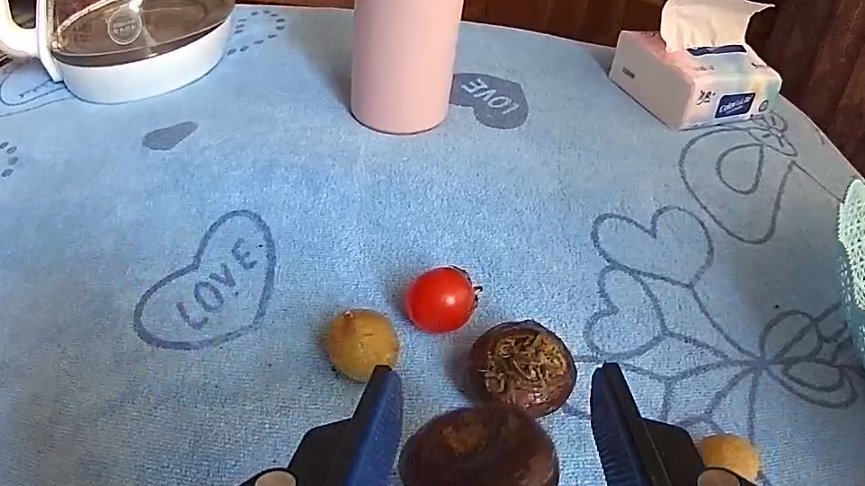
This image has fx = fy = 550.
**Question:** For someone standing in front of the camera and facing it, is the tissue box @ <708, 83> to their left or right?
**Answer:** left

**Question:** If your backpack had only a little room left, which would be harder to squeeze in: the tissue box @ <708, 83> or the cherry tomato @ <439, 303>?
**Answer:** the tissue box

**Question:** After a pan to centre the tissue box @ <708, 83> that goes twice as far as needed, on which side of centre does the tissue box @ <708, 83> end up, right or left?
**Answer:** left

